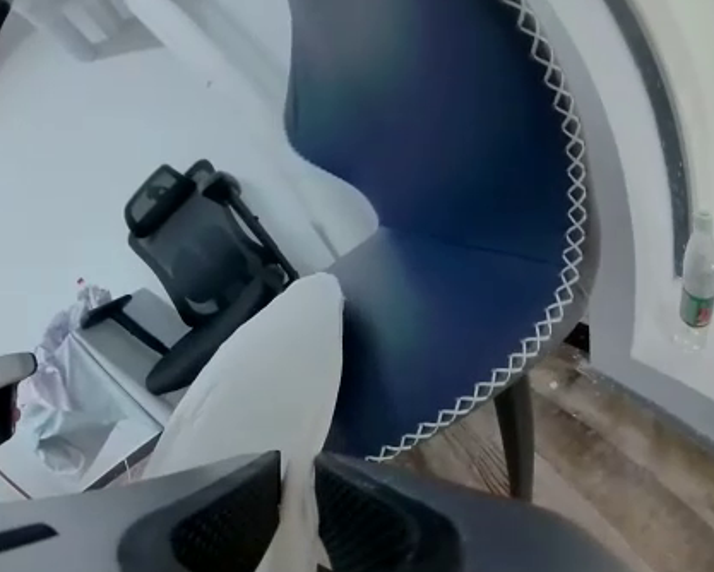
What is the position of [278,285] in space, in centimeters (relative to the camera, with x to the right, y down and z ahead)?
(-20.0, -0.5, 64.2)

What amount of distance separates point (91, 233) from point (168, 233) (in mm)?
464

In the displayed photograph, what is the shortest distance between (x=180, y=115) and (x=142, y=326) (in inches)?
37.43

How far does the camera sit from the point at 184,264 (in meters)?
0.898

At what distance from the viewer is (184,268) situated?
35.36 inches

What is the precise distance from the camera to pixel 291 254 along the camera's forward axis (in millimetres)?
1193

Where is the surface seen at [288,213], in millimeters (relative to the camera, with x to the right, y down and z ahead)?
(-303, -339, 1150)

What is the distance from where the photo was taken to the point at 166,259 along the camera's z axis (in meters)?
0.888

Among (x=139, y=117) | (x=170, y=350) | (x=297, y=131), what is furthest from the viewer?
(x=139, y=117)

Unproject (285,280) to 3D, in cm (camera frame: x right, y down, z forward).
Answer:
(-23.0, -2.2, 81.7)

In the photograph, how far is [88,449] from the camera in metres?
0.563

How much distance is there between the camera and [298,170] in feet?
2.335

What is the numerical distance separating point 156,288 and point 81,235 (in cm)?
48.0

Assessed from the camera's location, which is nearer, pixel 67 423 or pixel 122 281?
pixel 67 423

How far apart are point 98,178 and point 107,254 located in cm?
36.8

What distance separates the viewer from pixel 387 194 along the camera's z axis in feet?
1.096

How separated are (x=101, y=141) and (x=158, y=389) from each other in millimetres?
1199

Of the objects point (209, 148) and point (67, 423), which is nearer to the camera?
point (67, 423)

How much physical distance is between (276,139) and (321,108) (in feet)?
1.391

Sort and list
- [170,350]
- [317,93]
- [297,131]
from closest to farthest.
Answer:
1. [317,93]
2. [297,131]
3. [170,350]

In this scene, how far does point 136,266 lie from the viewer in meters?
0.941

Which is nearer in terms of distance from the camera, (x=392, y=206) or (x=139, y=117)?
(x=392, y=206)

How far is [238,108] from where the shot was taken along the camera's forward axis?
638 millimetres
